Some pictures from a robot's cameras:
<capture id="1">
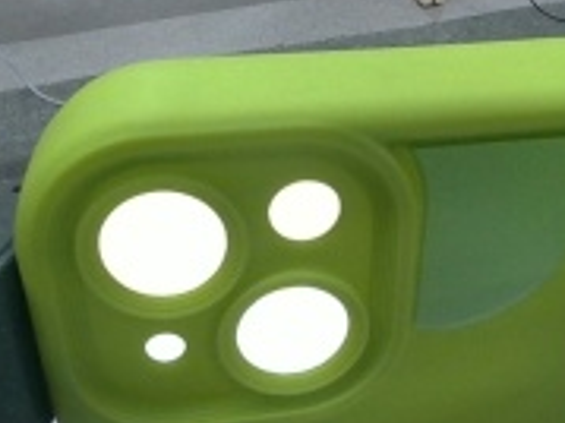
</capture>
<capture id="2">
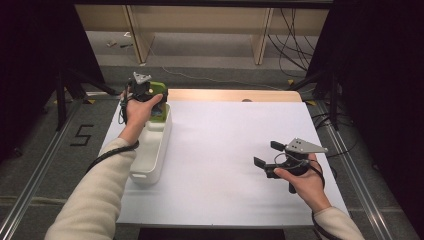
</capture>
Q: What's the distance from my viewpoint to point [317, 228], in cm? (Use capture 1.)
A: approximately 7.3 cm
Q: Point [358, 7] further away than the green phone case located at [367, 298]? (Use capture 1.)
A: yes
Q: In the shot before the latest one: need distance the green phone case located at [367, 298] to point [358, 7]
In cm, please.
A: approximately 169.8 cm
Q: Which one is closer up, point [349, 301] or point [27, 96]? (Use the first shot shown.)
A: point [349, 301]
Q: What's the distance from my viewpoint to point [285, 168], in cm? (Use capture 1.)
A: approximately 7.0 cm
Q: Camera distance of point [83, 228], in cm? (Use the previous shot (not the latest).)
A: approximately 7.1 cm
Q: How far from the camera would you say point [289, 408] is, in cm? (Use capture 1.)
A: approximately 8.2 cm
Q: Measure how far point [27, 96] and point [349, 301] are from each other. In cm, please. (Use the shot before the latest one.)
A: approximately 154.3 cm
